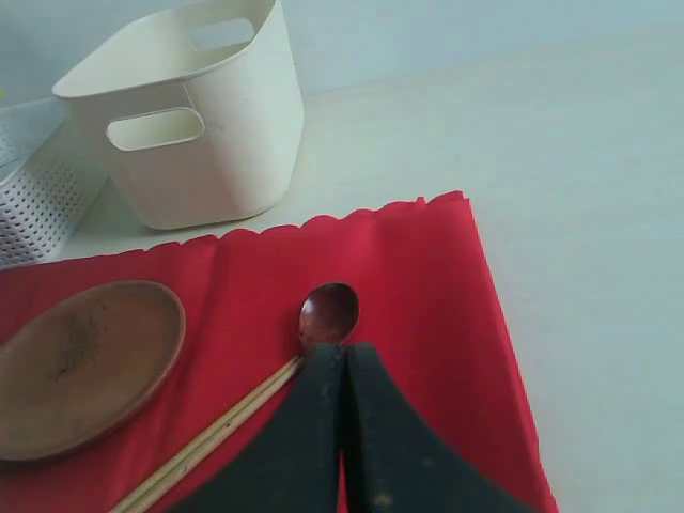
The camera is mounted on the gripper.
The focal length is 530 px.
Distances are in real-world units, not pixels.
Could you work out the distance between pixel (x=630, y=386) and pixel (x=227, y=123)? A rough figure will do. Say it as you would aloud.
Thirty-three centimetres.

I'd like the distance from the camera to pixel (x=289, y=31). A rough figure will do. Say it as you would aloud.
Sixty-four centimetres.

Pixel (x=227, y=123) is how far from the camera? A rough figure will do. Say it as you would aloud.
Forty-two centimetres.

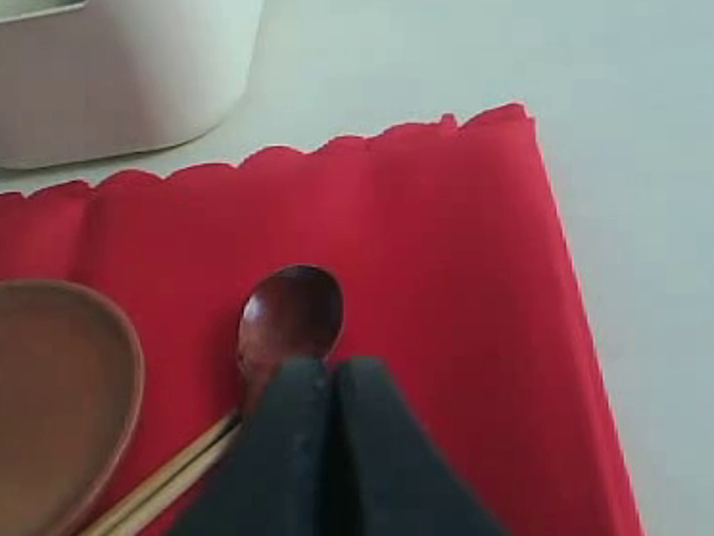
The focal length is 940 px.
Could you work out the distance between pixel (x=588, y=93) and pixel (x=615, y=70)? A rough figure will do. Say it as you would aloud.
Two centimetres.

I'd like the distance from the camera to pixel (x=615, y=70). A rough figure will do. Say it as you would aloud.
Forty-six centimetres.

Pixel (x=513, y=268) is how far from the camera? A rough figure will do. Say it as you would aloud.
Thirty-six centimetres.

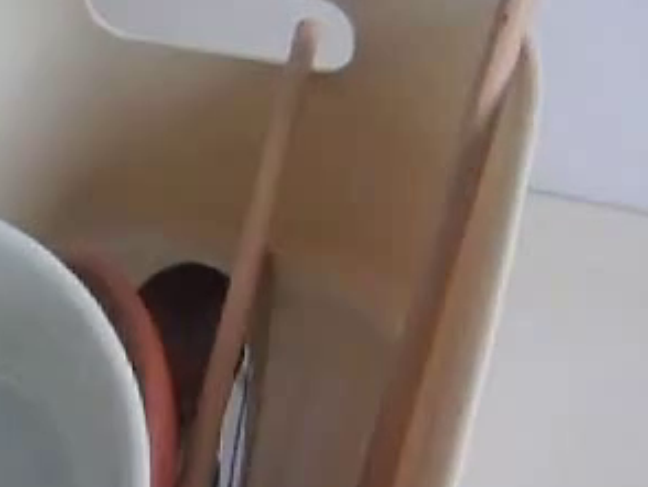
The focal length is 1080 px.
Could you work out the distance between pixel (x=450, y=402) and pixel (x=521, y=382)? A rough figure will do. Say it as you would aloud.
Sixteen centimetres.

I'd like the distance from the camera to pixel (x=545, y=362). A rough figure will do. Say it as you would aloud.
Thirty-six centimetres.

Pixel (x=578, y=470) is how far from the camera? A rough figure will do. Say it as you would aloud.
Thirty-four centimetres.

